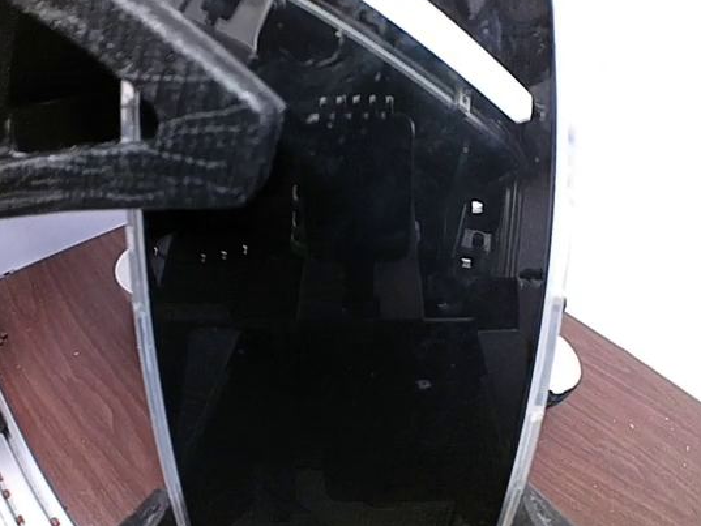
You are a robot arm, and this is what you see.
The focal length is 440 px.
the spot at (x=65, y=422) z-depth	36.5 cm
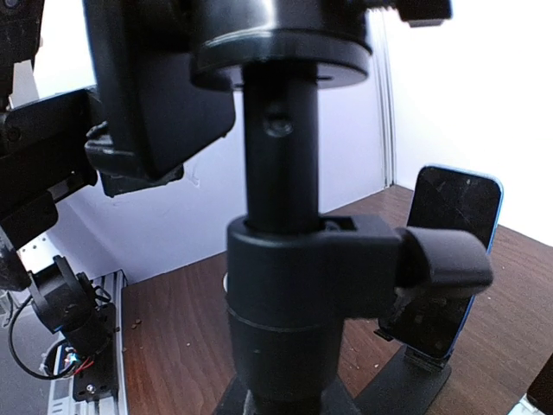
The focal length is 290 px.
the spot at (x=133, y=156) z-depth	6.1 cm
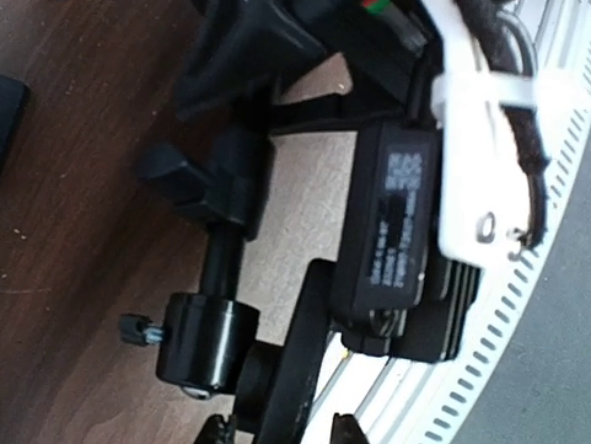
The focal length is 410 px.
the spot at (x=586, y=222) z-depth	29.5 cm
